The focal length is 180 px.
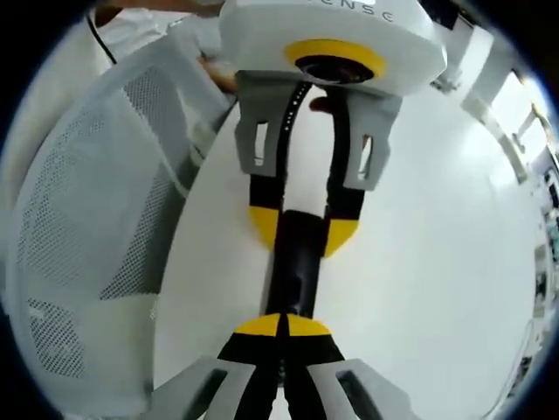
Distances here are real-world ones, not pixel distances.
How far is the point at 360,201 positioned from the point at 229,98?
0.243 metres

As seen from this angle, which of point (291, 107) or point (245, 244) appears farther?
point (245, 244)

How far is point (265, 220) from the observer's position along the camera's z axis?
0.128m

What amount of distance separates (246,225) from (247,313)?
0.258ft

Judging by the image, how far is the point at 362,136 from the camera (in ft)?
0.290

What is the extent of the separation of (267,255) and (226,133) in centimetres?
16.1

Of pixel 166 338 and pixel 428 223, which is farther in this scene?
pixel 428 223

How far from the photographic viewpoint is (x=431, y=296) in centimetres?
14.3

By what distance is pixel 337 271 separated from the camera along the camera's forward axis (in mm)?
155

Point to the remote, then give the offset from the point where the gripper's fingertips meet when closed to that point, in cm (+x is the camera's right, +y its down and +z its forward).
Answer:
(297, 267), offset (0.1, -2.2, 1.0)

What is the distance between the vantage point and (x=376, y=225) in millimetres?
170

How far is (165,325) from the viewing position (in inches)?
5.18

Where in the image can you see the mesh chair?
[87, 227]

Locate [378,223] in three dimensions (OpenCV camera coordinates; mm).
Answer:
(100, 1, 171)

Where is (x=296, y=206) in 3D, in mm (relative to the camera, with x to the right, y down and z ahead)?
(15, -15, 175)

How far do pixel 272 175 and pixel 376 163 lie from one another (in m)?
0.064

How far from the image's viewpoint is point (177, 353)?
0.123m

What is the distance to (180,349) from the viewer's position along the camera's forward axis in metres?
0.124

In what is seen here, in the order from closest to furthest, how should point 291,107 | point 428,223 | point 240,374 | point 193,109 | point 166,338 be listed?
point 240,374 < point 291,107 < point 166,338 < point 428,223 < point 193,109
